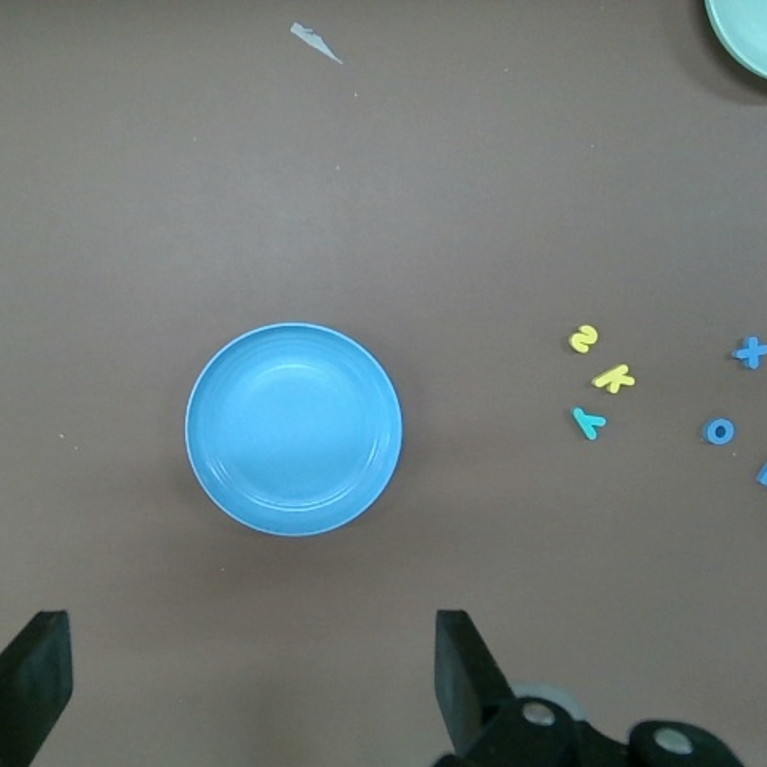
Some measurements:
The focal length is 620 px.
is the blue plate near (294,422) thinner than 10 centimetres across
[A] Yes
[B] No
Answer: B
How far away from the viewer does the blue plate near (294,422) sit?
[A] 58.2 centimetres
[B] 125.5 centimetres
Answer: A
